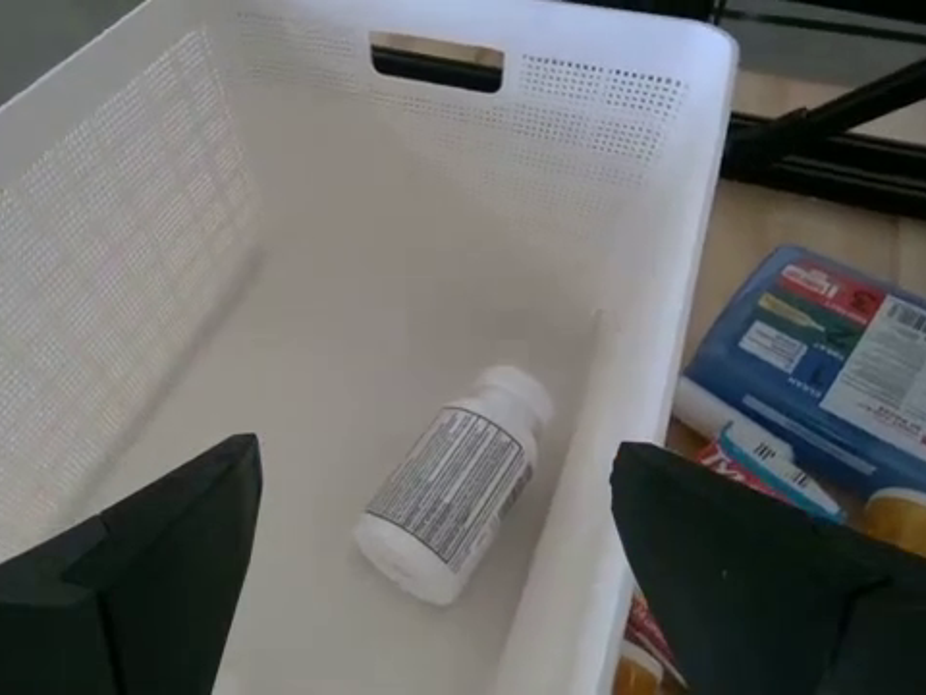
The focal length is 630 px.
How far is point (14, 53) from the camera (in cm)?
261.4
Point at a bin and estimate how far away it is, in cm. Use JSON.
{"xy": [240, 240], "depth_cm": 47.1}
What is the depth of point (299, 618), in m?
0.344
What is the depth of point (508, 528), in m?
0.366
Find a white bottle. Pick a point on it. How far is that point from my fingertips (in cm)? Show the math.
Where the fingertips would meet: pixel (437, 462), depth ≈ 11.0 cm
White bottle: pixel (427, 528), depth ≈ 29.8 cm
Forward = object depth - fingertip depth = 29.8 - 11.0 = 18.8 cm
Right of the fingertips ≈ 1.3 cm
Down from the fingertips ≈ 6.4 cm
Total distance = √(forward² + right² + down²) = √(18.8² + 1.3² + 6.4²) = 19.9 cm
